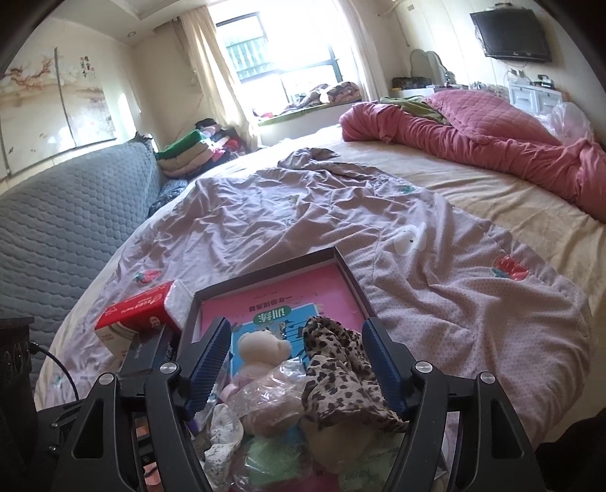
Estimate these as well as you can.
Which is closer to where the photo was taken from, the point at <202, 218> or the point at <171, 294>? the point at <171, 294>
Can you tell me which is farther away, the point at <453, 106> or the point at <457, 177>? the point at <453, 106>
What's the spatial distance between the point at <453, 106> and the point at <417, 102>? 250 mm
I need the actual distance from the point at <457, 177> to the point at <171, 294>, not the on-screen one. 648 mm
Which lies at a shorter distance from the camera: the point at <417, 102> or the point at <274, 131>? the point at <417, 102>
Please tell me the depth of the point at <436, 323> as seen from the camera. 194 mm
The point at <436, 323> is how far from the point at <202, 218>? 620 mm
